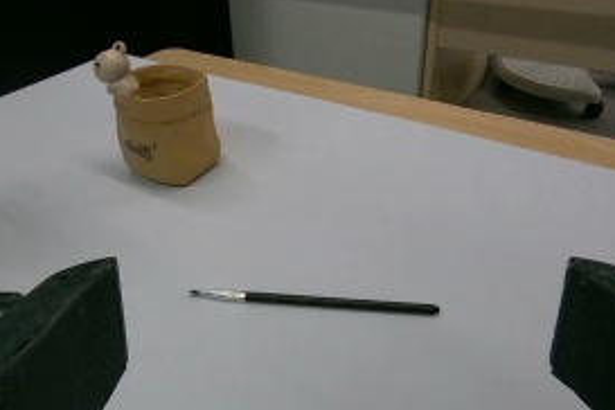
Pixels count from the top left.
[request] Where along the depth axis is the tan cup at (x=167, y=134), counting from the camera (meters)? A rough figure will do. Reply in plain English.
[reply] The z-distance from the camera to the tan cup at (x=167, y=134) is 0.37 meters.
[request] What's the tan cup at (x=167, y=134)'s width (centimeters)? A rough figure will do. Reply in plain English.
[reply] The span of the tan cup at (x=167, y=134) from edge to edge is 8 centimeters.
